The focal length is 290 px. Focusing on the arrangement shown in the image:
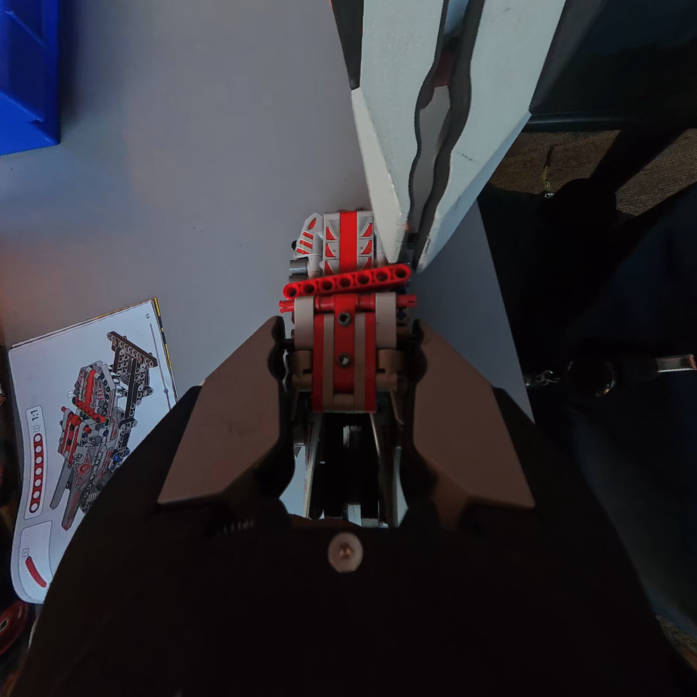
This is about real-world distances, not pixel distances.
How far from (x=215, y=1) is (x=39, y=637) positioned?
0.388 meters

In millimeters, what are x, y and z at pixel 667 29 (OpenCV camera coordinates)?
(249, -249, 228)

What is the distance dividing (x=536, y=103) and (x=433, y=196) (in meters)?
0.041

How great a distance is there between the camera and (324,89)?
223 millimetres

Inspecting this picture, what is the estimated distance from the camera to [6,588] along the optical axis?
0.646 feet

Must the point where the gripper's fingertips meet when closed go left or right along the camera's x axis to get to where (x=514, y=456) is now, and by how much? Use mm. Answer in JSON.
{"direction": "right", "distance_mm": 40}

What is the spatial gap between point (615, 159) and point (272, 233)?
408 mm

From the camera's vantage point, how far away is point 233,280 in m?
0.218

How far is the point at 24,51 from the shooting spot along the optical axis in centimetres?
20.8

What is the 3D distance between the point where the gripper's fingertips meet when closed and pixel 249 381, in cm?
7.2

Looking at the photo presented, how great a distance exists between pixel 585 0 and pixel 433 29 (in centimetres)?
4.5

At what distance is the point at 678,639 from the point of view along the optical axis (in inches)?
22.77

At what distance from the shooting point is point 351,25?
92 millimetres

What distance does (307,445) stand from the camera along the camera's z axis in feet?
0.409

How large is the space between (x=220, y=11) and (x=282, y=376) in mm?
322

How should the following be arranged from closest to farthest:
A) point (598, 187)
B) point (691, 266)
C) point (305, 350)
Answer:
point (305, 350), point (691, 266), point (598, 187)

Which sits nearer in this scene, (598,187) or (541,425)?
(541,425)

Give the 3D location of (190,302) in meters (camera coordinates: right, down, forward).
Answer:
(-0.118, -0.035, 0.220)

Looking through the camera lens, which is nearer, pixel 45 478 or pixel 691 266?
pixel 691 266

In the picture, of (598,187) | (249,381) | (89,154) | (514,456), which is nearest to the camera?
(514,456)

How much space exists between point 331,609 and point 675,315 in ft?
0.706

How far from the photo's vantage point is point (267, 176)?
0.222 metres

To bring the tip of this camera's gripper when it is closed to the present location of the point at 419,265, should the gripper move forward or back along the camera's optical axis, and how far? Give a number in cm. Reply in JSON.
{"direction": "back", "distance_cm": 2.6}

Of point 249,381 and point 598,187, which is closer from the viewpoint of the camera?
point 249,381

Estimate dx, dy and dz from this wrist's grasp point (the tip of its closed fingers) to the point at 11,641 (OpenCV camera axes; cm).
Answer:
(-22.2, 20.9, 4.1)

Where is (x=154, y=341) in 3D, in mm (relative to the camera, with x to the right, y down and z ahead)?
(-145, -5, 219)

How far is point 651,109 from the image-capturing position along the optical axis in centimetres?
22.8
